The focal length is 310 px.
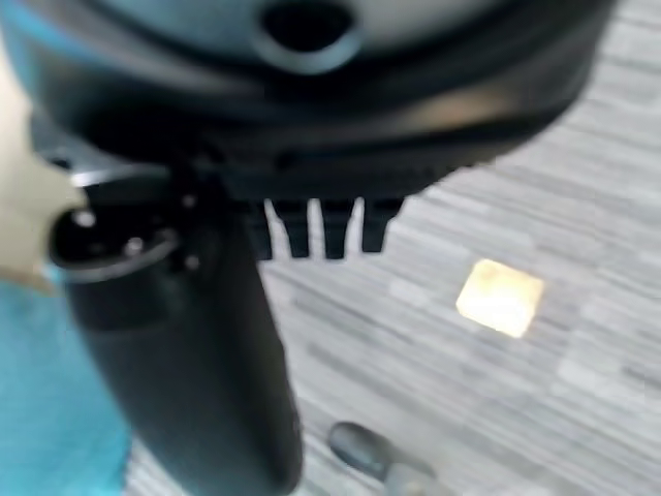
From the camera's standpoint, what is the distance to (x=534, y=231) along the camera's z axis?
57.8cm

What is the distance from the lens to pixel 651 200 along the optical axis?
541mm

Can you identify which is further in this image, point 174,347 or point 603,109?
point 603,109

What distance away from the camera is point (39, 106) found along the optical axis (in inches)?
1.99

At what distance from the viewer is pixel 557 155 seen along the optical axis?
60.0 centimetres

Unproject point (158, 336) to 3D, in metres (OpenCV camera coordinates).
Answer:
(-0.034, 0.016, 0.063)

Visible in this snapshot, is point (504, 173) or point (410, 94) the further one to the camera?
point (504, 173)

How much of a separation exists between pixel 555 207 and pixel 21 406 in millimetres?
935

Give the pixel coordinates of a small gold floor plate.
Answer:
(499, 298)

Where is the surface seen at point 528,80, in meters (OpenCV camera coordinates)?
(0.032, -0.029, 0.050)

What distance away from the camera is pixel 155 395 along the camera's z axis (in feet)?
0.23

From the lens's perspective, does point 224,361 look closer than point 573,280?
Yes

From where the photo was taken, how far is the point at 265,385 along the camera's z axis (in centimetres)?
8.3

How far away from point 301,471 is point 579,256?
0.64m

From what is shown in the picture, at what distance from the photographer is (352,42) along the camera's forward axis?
0.04 m

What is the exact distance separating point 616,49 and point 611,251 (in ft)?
1.41

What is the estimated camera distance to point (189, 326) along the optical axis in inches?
2.53

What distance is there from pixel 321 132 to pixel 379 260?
598 mm
